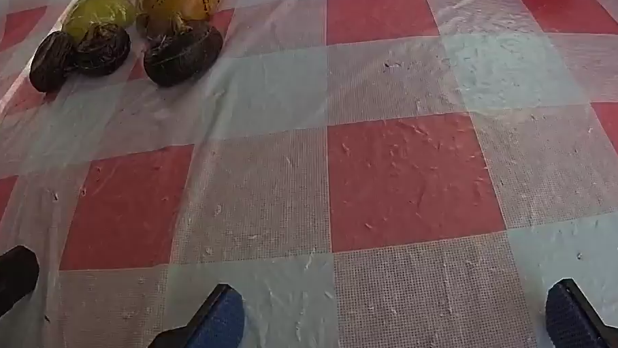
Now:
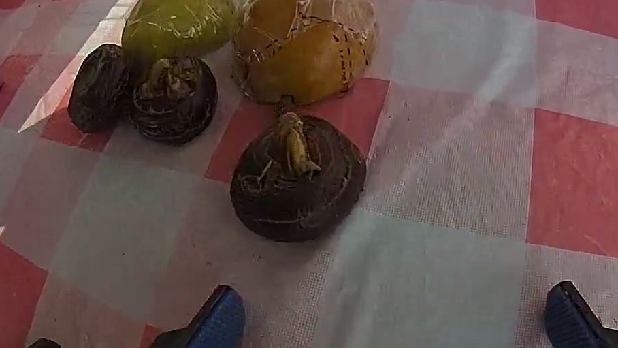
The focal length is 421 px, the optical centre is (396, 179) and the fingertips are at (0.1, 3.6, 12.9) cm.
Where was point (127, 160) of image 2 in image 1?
[74, 94]
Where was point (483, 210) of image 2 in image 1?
[297, 42]
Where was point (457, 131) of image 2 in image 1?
[277, 16]
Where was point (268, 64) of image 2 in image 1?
[159, 10]
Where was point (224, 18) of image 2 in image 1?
[127, 9]
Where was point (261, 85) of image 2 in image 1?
[156, 25]
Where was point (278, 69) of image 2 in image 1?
[165, 13]
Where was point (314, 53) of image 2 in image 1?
out of view
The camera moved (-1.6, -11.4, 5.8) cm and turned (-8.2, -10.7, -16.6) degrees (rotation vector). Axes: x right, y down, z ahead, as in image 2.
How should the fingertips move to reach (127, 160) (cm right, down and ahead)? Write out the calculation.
In image 1: (74, 94)
Lens distortion: too large to triangulate
Depth ≈ 14.6 cm
Right of the camera ≈ -10.9 cm
Down from the camera ≈ -0.8 cm
Offset = (right, down, depth) − fingertips = (-10.9, -0.8, 14.6) − (0.1, 3.6, 12.9) = (-11.0, -4.4, 1.7) cm
Between the fingers? no
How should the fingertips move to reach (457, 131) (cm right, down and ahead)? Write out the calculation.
In image 1: (277, 16)
Lens distortion: too large to triangulate
Depth ≈ 14.9 cm
Right of the camera = (x − centre x) × depth / focal length = (457 − 396) × 14.9 / 421 = 2.2 cm
Down from the camera = (y − centre y) × depth / focal length = (131 − 179) × 14.9 / 421 = -1.7 cm
Offset = (right, down, depth) − fingertips = (2.2, -1.7, 14.9) − (0.1, 3.6, 12.9) = (2.1, -5.3, 2.0) cm
Between the fingers? no
